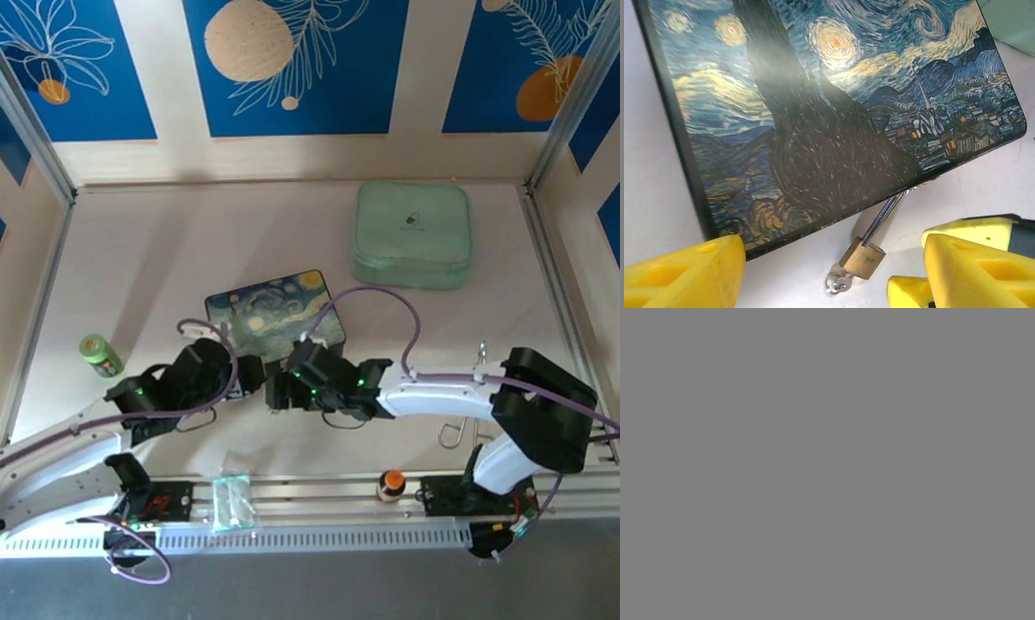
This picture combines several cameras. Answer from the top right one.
my fingertips and the small silvery key @ [842, 281]: how far apart?
[a] 0.059 m
[b] 0.283 m
[c] 0.129 m
[d] 0.027 m
c
my fingertips and the padlock @ [863, 258]: how far apart?
[a] 0.120 m
[b] 0.082 m
a
my fingertips and the starry-night box @ [817, 96]: how far apart?
[a] 0.043 m
[b] 0.025 m
[c] 0.076 m
[d] 0.014 m
c
